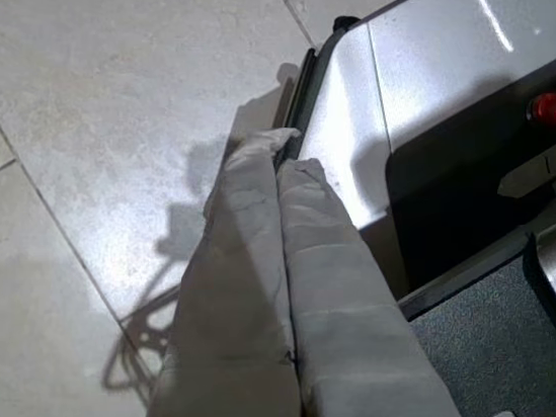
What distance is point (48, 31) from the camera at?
67.7 cm.
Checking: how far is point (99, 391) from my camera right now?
67.8 cm.
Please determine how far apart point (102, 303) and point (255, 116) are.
25.9 cm.
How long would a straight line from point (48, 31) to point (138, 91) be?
11.5 cm.
